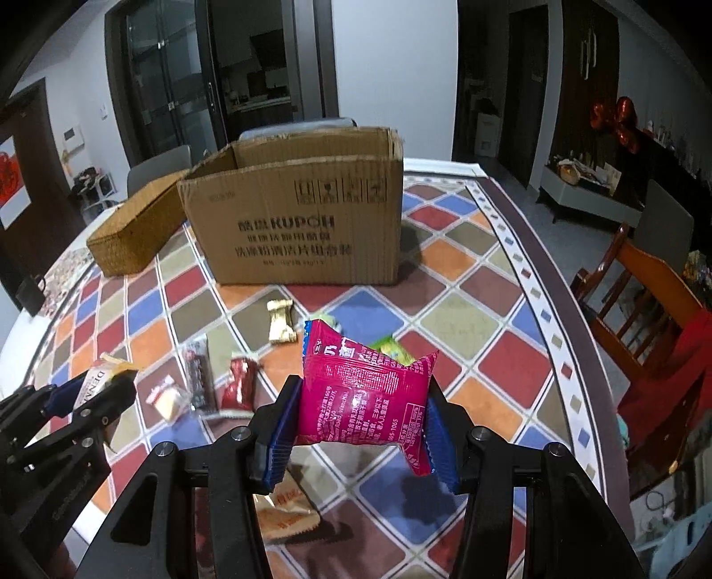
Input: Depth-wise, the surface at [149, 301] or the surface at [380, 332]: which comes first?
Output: The surface at [380, 332]
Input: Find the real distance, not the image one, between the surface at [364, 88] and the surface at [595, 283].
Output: 129.0 centimetres
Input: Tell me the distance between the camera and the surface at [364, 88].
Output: 103.3 centimetres
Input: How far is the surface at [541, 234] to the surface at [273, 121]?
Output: 316.4 centimetres
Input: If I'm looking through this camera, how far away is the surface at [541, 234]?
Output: 167.4 centimetres
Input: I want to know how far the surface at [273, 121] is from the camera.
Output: 271.7 centimetres
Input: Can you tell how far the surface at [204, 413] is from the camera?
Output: 20.6 centimetres
